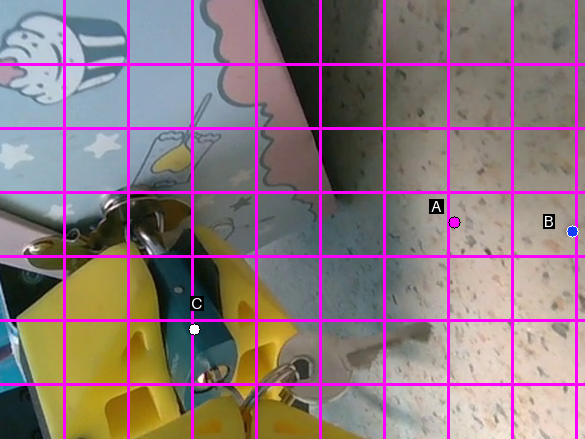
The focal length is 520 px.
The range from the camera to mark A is 13cm.
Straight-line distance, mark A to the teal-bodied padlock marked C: 7cm.
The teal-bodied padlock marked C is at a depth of 9cm.
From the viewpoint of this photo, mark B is 9cm away.
